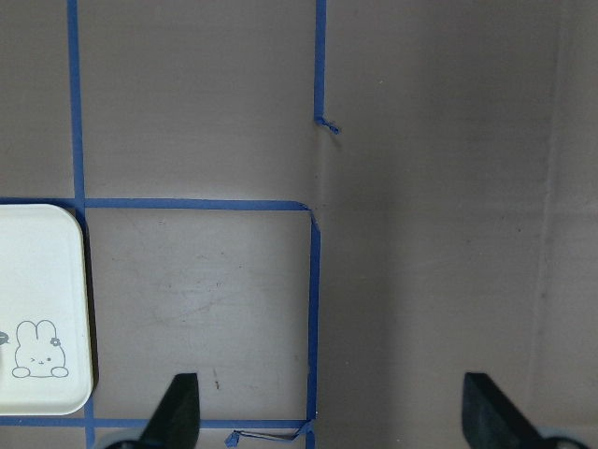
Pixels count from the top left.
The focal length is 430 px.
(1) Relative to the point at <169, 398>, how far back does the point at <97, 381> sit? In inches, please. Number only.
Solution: 13.2
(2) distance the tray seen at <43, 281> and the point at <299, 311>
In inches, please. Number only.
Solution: 10.5
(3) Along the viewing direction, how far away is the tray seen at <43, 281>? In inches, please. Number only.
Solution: 17.6
